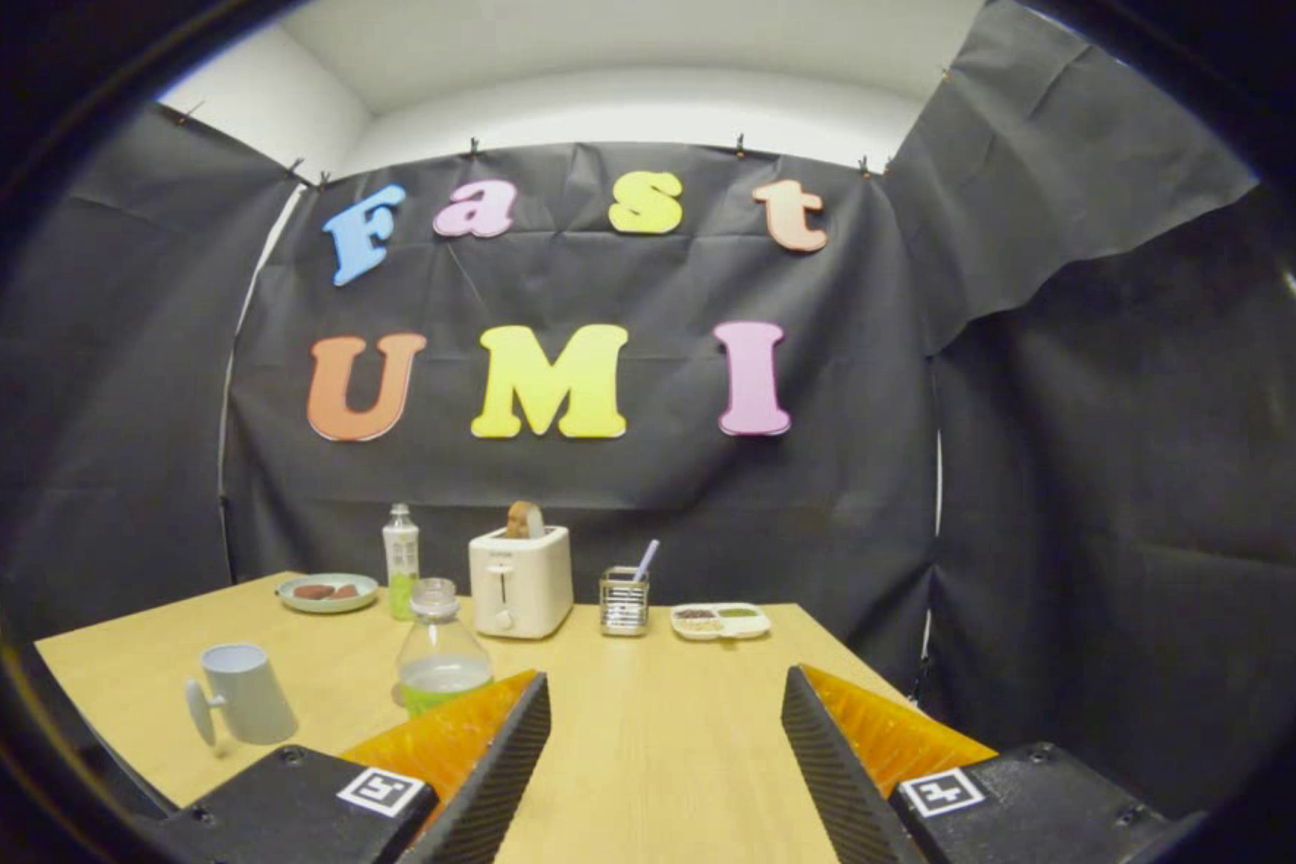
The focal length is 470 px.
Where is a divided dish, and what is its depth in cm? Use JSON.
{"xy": [719, 621], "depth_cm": 74.3}
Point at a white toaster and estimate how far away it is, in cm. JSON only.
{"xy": [520, 580], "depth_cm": 68.0}
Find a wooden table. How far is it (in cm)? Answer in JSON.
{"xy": [661, 786], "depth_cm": 31.7}
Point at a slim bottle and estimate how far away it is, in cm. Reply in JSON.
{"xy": [401, 562], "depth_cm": 69.3}
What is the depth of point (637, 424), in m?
1.006
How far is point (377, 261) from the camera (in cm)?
94.8
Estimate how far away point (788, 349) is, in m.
1.014
